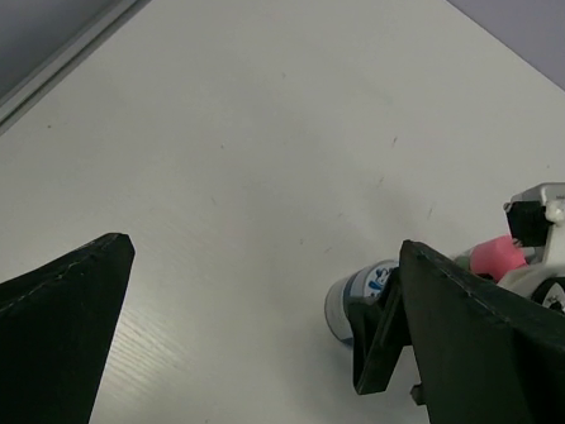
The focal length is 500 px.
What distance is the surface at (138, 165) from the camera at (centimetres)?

about 43.6 centimetres

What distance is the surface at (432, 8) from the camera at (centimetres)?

about 64.9 centimetres

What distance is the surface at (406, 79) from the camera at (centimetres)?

about 58.5 centimetres

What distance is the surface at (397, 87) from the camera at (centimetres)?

about 57.5 centimetres

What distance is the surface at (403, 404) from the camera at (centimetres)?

about 44.5 centimetres

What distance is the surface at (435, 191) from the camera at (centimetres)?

about 54.1 centimetres

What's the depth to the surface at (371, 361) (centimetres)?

about 30.5 centimetres

